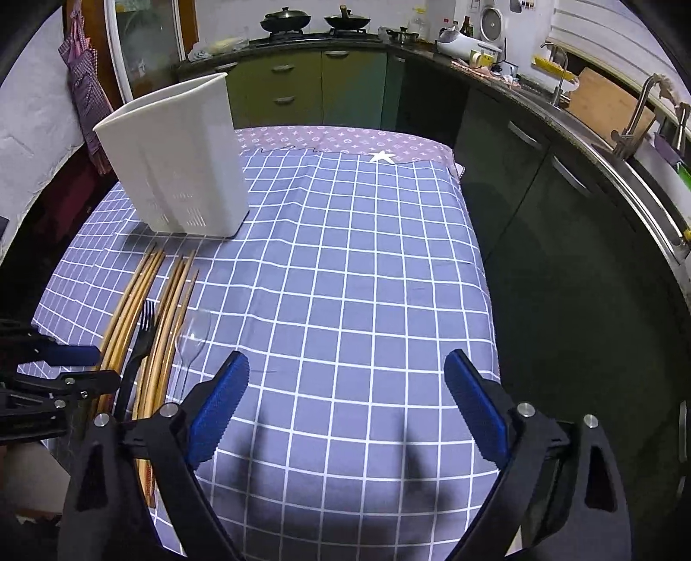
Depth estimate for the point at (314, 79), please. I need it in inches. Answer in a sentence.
The point at (314, 79) sits 48.9 inches from the camera.
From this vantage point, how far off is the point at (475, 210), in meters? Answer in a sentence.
From the viewpoint of this photo, the point at (475, 210) is 0.830 meters away.
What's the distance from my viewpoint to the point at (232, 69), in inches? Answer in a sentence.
The camera sees the point at (232, 69) at a depth of 41.8 inches.
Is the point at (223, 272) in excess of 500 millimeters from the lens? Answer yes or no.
no
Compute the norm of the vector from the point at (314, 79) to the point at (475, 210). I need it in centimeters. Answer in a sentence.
The Euclidean distance from the point at (314, 79) to the point at (475, 210) measures 124.0 centimeters.
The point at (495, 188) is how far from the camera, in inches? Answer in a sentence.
The point at (495, 188) appears at a camera distance of 27.2 inches.
